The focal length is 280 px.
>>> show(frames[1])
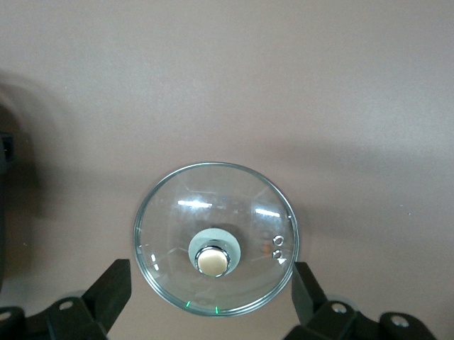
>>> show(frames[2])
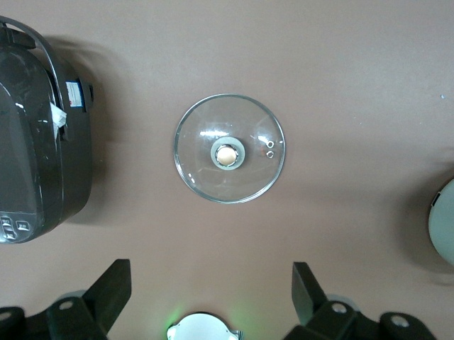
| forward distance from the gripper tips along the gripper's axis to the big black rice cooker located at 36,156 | 27.2cm |
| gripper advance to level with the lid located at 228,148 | 37.9cm |
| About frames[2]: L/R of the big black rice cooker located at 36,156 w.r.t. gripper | left |
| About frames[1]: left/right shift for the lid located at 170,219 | 7.5cm left |
